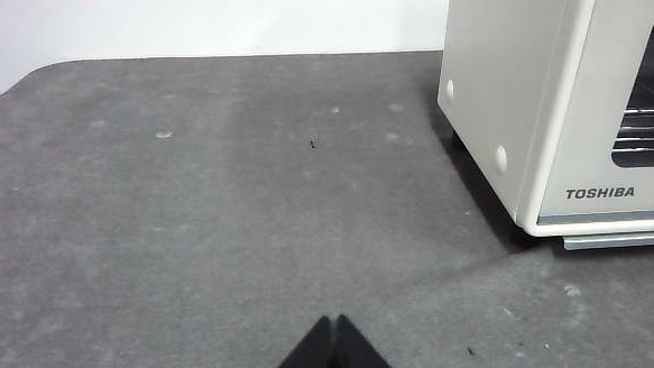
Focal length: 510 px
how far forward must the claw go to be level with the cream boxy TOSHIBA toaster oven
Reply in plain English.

About 15.8cm along the axis.

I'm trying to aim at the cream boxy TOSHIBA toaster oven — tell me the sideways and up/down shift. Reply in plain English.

Shift it 11.4cm right and 3.7cm up.

